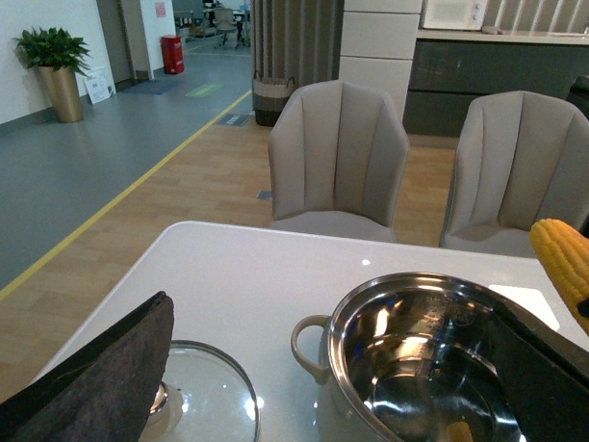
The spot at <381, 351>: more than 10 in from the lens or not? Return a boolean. True
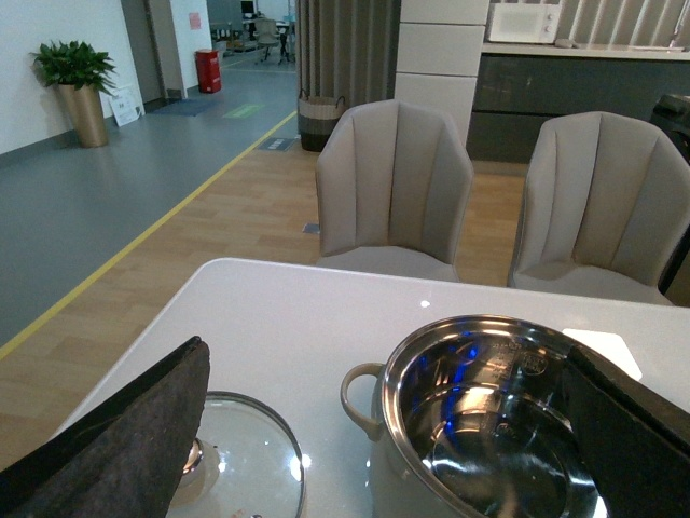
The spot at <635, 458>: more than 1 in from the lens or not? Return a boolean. True
